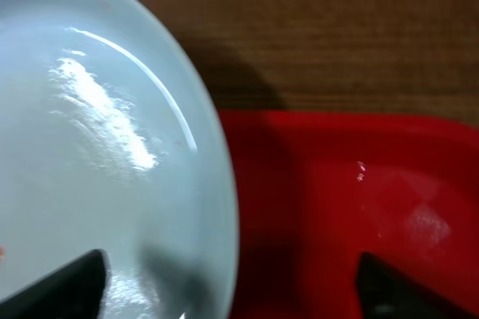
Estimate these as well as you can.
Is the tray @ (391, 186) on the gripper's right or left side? Right
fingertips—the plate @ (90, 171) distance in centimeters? 7.0 centimeters
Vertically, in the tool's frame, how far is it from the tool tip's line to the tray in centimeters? Up: 1.7 centimeters
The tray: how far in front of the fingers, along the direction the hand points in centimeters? 2.2 centimeters
